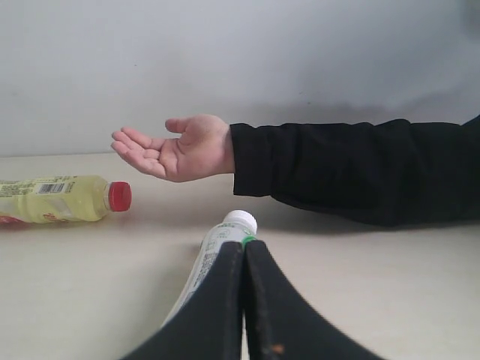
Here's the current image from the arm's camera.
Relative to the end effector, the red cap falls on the left.
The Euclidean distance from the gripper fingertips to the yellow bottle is 44cm.
